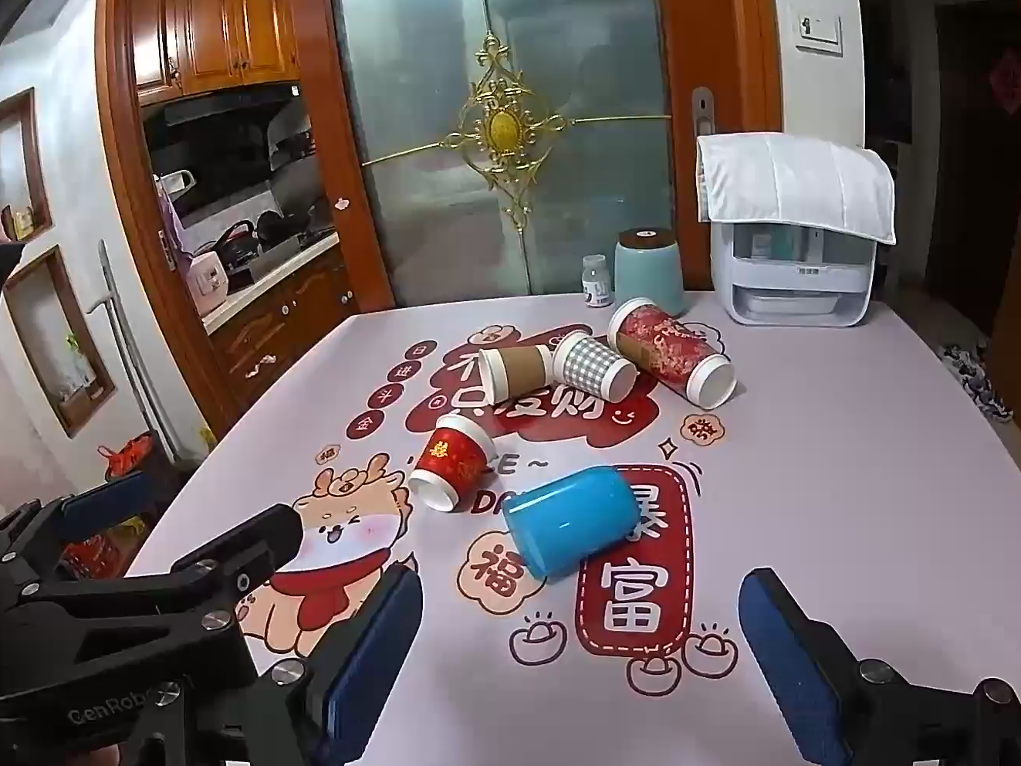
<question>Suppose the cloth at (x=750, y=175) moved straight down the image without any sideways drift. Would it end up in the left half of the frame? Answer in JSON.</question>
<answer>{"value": "no"}</answer>
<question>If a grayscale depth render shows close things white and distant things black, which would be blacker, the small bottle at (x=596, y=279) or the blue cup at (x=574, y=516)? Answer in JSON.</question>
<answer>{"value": "the small bottle"}</answer>
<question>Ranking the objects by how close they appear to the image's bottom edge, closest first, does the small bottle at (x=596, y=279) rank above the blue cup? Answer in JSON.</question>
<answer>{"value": "no"}</answer>
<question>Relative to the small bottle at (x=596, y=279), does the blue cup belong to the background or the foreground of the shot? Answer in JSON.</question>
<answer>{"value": "the foreground"}</answer>
